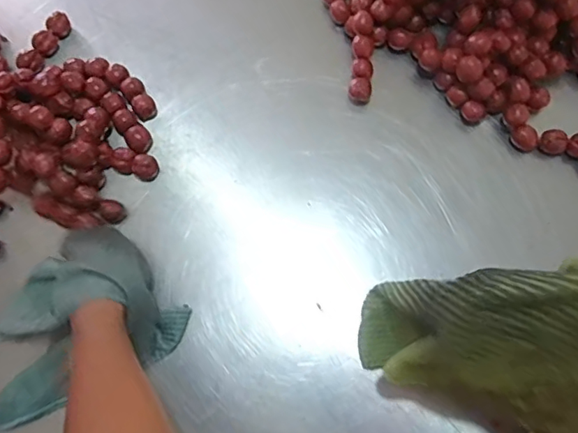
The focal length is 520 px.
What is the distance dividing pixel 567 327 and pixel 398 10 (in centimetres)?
51.2

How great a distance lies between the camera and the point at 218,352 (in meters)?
0.679

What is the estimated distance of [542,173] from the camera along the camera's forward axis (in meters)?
0.734

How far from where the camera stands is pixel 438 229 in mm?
721

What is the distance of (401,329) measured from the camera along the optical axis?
62.3 centimetres

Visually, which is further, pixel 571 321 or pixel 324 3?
pixel 324 3

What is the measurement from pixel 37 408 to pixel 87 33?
0.544m

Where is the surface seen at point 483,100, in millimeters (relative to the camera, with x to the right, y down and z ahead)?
(277, -166, 729)

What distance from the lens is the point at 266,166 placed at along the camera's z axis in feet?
2.444

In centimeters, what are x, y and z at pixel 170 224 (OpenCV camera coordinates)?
(-16.4, 1.1, 73.3)

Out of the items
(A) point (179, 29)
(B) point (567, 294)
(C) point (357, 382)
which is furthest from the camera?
(A) point (179, 29)

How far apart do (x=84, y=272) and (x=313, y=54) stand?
45.9cm

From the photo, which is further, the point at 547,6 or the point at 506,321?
the point at 547,6

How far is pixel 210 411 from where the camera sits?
0.653m

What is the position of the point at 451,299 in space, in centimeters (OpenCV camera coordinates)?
(14.9, 7.5, 47.2)

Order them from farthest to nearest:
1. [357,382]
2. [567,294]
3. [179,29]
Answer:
[179,29] → [357,382] → [567,294]

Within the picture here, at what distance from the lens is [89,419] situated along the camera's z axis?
45.5cm

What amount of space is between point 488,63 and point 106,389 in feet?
2.077

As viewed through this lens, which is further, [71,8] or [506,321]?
[71,8]

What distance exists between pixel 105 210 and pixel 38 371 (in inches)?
8.49

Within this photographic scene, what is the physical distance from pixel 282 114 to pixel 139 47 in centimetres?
25.3

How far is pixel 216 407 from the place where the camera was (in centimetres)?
65.6

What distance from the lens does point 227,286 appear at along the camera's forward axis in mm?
703
